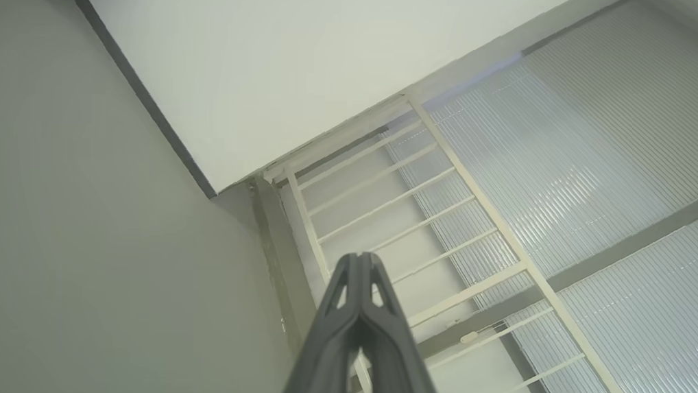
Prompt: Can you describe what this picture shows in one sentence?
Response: A grey gripper points toward a pale barred metal frame, with ribbed translucent panels on one side and plain pale surfaces on the other, all seen at a tilt.

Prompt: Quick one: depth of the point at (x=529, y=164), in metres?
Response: 1.60 m

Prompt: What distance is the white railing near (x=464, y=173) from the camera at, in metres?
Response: 1.53 m

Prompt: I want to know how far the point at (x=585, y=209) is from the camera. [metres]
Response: 1.43 m

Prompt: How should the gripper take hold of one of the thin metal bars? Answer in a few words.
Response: Close the jaws around it gently.

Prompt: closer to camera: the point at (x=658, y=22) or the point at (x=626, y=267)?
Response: the point at (x=626, y=267)

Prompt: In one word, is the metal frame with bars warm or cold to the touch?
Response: Unknown

